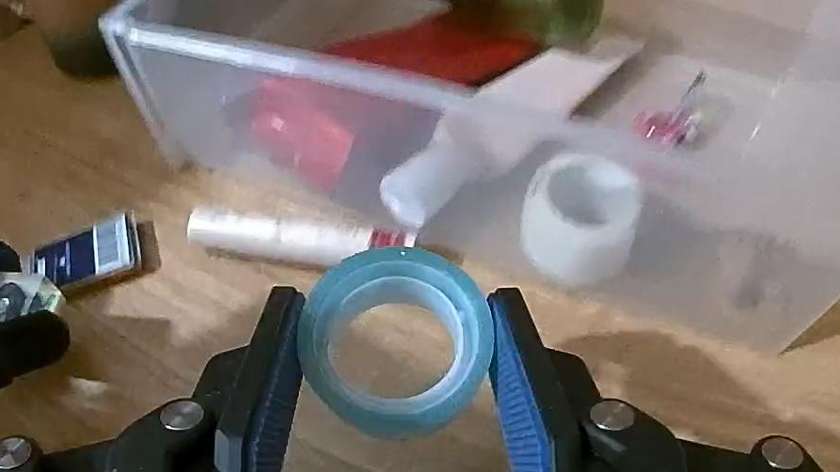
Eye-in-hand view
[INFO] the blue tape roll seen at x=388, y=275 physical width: 3.8 centimeters
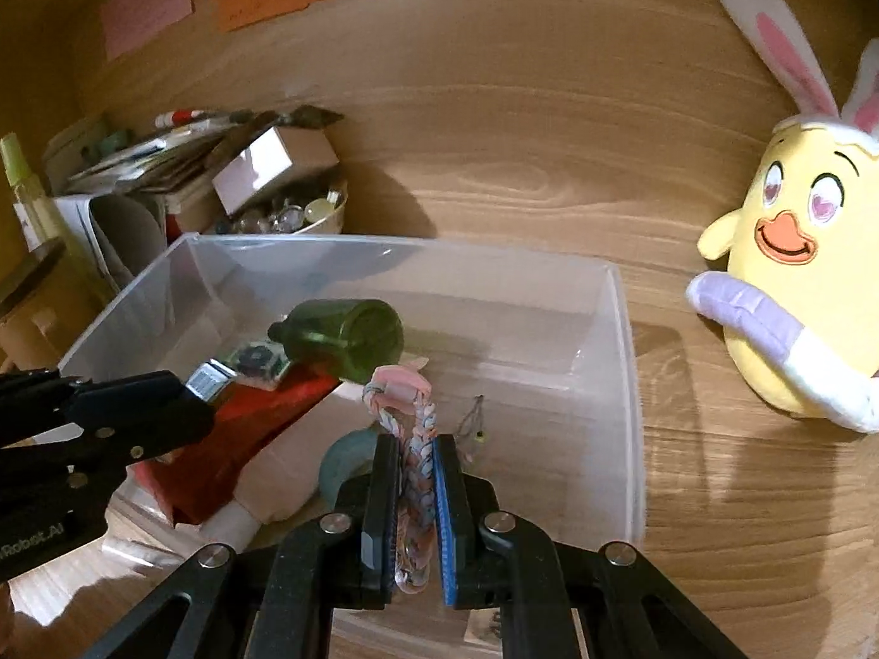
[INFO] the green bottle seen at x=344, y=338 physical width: 3.7 centimeters
